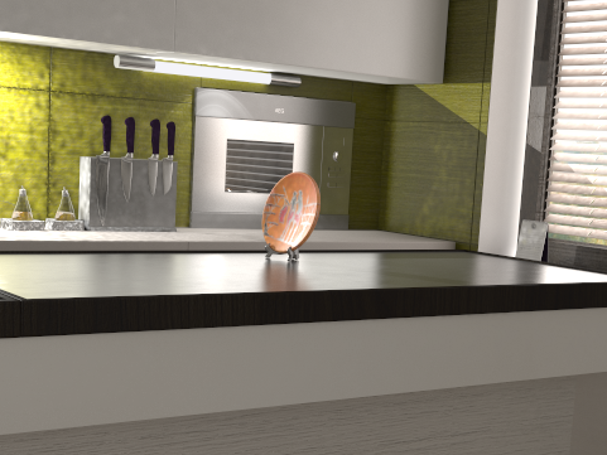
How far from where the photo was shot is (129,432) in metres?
1.96

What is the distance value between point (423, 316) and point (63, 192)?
1.71 metres

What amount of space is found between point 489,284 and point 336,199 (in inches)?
77.6

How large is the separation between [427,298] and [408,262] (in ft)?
1.70

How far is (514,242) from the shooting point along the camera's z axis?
3942mm

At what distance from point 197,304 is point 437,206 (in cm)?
234

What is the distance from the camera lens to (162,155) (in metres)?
3.75

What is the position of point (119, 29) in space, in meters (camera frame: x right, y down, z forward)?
(-0.52, -0.56, 3.27)

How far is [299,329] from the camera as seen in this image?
190 cm

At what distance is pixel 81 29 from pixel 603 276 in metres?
1.61

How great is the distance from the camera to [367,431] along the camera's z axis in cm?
227

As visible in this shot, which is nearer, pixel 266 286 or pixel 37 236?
pixel 266 286

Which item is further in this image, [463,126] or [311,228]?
[463,126]

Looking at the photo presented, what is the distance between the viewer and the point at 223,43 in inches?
137

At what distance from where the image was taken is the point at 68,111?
3.56 meters

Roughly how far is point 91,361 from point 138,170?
1.90 metres

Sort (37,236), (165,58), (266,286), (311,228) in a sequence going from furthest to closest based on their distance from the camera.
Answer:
(165,58)
(37,236)
(311,228)
(266,286)

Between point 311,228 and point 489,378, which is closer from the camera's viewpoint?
point 489,378

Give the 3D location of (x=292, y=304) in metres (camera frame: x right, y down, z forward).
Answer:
(-0.02, 0.13, 1.88)

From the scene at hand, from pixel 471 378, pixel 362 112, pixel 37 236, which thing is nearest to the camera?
pixel 471 378

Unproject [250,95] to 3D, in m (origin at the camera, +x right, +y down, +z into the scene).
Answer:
(-0.18, -0.45, 3.91)

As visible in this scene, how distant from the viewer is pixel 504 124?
12.7ft

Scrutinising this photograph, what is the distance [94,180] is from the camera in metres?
3.46
